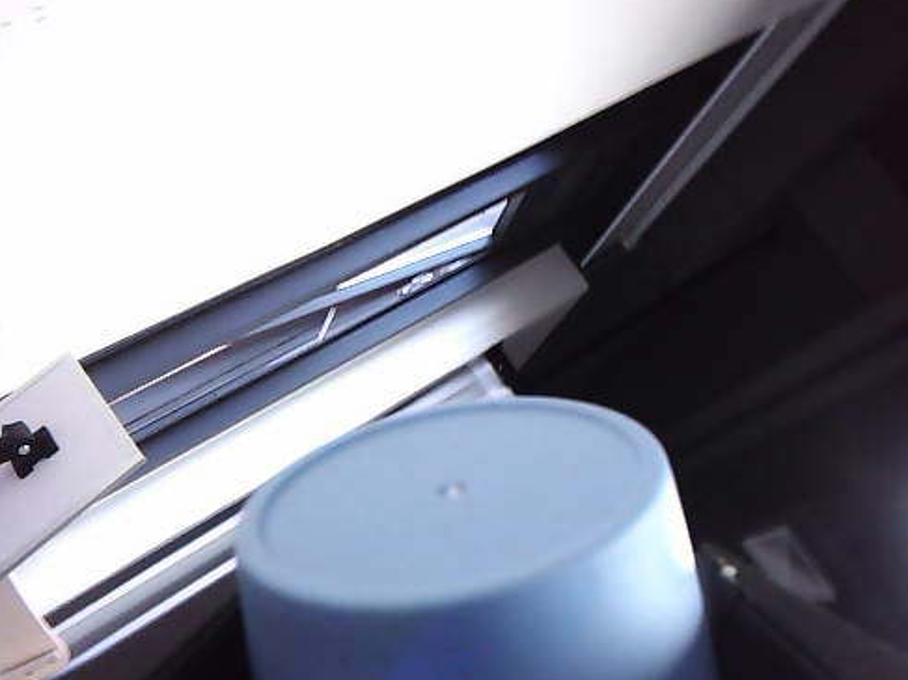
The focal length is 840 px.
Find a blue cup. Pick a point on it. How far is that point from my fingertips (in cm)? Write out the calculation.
Where the fingertips would meet: at (486, 576), depth ≈ 13.3 cm
Blue cup: at (465, 593), depth ≈ 9.0 cm
Ahead = object depth − fingertip depth = 9.0 − 13.3 = -4.3 cm
Right of the fingertips ≈ -0.2 cm
Down from the fingertips ≈ -0.7 cm
Straight-line distance = √(ahead² + right² + down²) = √((-4.3)² + (-0.2)² + (-0.7)²) = 4.4 cm
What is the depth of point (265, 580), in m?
0.096
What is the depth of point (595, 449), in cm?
11.0
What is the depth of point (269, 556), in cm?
10.0
